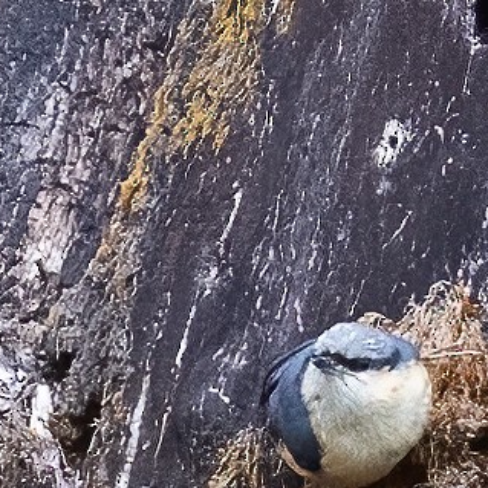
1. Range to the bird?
About 67.6 cm.
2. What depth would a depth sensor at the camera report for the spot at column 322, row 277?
About 73.5 cm.
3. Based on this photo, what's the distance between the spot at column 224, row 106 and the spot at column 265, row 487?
About 16.8 cm.
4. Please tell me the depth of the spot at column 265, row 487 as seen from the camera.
About 72.7 cm.
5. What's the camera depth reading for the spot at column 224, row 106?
About 77.7 cm.
